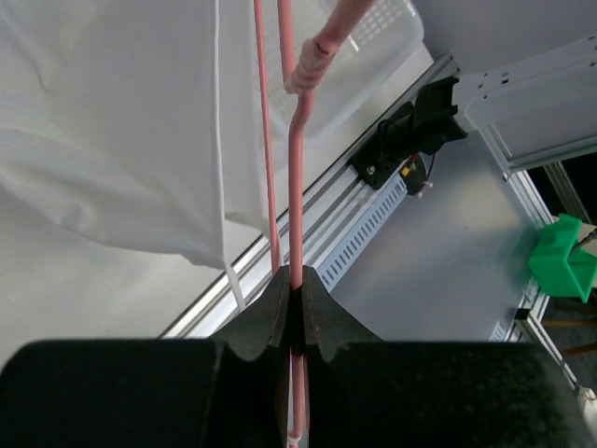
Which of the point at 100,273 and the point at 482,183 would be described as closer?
the point at 100,273

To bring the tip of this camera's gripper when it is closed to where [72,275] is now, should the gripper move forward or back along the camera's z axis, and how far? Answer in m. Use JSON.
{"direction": "forward", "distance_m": 0.220}

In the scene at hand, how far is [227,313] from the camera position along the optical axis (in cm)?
44.8

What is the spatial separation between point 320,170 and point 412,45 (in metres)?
0.236

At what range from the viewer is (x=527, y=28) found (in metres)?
0.656

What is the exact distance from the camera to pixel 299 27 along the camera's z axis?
0.566 m

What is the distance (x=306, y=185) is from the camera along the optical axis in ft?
1.759

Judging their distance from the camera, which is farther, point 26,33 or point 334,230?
point 334,230

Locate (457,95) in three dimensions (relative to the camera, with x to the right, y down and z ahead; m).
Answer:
(0.212, -0.181, 0.490)

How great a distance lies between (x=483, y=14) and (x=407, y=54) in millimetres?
277

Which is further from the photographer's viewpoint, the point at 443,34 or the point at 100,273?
the point at 443,34

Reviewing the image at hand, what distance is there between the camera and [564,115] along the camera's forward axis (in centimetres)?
71.4

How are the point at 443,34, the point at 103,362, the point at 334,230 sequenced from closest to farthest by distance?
the point at 103,362 → the point at 334,230 → the point at 443,34

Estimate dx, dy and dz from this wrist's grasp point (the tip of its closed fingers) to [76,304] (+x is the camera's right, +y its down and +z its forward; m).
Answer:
(-0.226, 0.059, 0.219)

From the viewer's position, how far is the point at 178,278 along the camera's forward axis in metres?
0.424

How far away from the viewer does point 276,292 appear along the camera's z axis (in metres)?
0.110

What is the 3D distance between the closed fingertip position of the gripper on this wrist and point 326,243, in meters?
0.392

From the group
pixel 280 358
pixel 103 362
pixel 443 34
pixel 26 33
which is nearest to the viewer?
pixel 103 362

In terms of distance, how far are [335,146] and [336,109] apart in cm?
10.5

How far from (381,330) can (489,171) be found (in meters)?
0.462

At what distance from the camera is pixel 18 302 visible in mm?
343

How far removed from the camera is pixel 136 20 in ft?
1.404

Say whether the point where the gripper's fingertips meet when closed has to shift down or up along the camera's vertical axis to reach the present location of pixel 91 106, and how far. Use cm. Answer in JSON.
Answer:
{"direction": "up", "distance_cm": 15.2}

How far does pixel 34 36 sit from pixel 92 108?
0.287ft

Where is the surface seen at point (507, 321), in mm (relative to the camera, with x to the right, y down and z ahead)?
(431, 191, 754)

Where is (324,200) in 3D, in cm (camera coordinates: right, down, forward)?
(3.5, -4.4, 54.8)

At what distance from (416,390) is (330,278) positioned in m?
0.509
